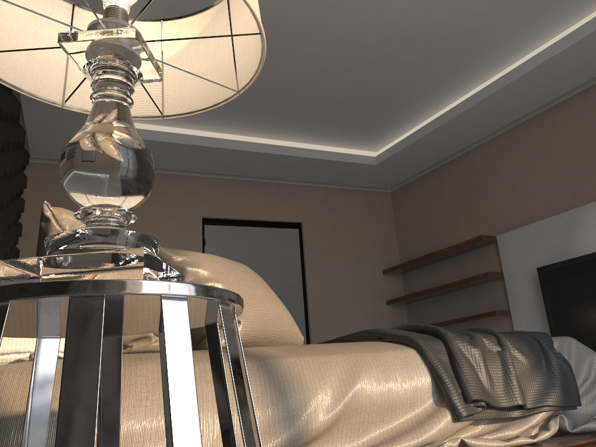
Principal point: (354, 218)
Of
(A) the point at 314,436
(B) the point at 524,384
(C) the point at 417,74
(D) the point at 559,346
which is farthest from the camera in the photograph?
(C) the point at 417,74

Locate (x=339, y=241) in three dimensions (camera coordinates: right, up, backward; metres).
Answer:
(-0.15, -0.24, -5.33)

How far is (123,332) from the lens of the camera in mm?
805

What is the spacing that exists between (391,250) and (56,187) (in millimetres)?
3230

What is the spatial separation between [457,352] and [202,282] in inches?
32.4

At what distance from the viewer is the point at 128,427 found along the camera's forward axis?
1053 mm

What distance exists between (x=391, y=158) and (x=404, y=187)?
767mm

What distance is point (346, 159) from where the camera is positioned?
4.92 m

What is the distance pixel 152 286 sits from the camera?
55 cm

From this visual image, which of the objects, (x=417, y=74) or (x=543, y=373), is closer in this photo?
(x=543, y=373)

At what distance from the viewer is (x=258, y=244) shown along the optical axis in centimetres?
498

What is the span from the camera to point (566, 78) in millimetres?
3860

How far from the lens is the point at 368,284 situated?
17.5 ft

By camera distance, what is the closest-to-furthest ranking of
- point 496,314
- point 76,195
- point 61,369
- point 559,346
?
point 76,195
point 61,369
point 559,346
point 496,314

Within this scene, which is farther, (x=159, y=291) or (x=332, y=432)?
(x=332, y=432)

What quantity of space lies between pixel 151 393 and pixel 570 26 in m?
3.57

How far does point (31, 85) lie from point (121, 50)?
0.27 metres

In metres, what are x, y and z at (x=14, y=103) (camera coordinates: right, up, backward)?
(-2.14, 0.73, -3.23)

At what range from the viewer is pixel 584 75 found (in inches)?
152

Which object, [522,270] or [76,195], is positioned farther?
[522,270]

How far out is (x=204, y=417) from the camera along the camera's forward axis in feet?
3.70

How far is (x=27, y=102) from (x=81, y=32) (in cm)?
332

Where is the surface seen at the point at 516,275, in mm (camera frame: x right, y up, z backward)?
(1368, -482, -4318)
